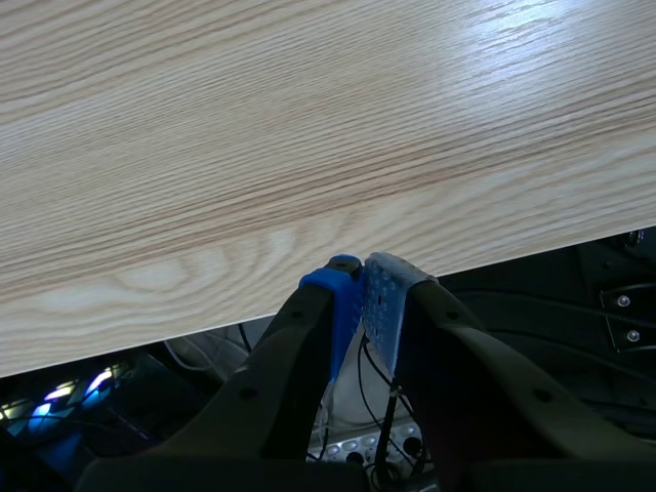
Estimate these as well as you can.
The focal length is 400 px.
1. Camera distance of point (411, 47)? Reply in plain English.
Roughly 16.3 cm.
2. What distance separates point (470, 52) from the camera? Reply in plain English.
Somewhere near 15.9 cm.
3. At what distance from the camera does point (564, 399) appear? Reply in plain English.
Roughly 6.4 cm from the viewpoint.
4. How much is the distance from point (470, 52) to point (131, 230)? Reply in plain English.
approx 16.4 cm
